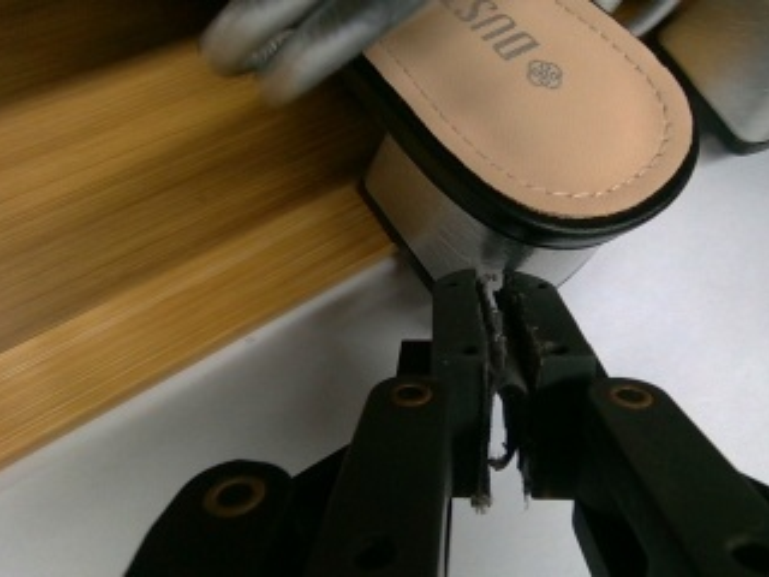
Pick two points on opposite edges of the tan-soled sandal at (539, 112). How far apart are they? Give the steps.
Actual size ≈ 6.8 cm
Edge pixels: (387, 220), (638, 42)
Apparent size = √((638 − 387)² + (220 − 42)²) = 308 px
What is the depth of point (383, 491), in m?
0.055
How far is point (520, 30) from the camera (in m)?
0.103
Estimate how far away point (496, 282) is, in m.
0.101
